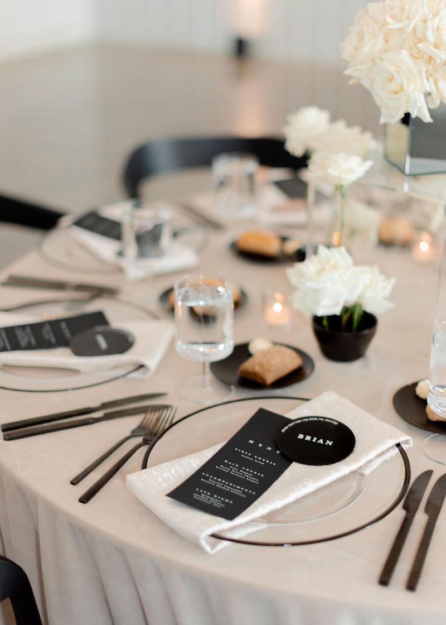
<question>how far is the stemmed wine glass located at x=203, y=331 from the white flower arrangement located at x=330, y=150 in real life
Report lengths in feet.</question>
<answer>Around 1.5 feet.</answer>
<question>how far is the white textured napkin located at x=281, y=490 from the black menu card located at x=237, y=469 in real life
Report lengths in feet.</question>
<answer>Around 0.2 feet.</answer>
<question>how far is the clear glass charger plate located at x=309, y=509 from the spot at pixel x=145, y=336 in real life
Report lengths in feet.</question>
<answer>Around 1.6 feet.</answer>
<question>how far is the spot at pixel x=64, y=378 from the spot at pixel x=219, y=232 in real life
Report lengths in feet.</question>
<answer>Around 2.4 feet.</answer>
<question>What's the camera's distance to the clear glass charger plate located at x=309, y=509? Report lengths in feet.</question>
<answer>Around 3.9 feet.</answer>
<question>Could you estimate how far the black menu card located at x=237, y=469 is from the camera? Report lengths in feet.</question>
<answer>Around 4.1 feet.</answer>
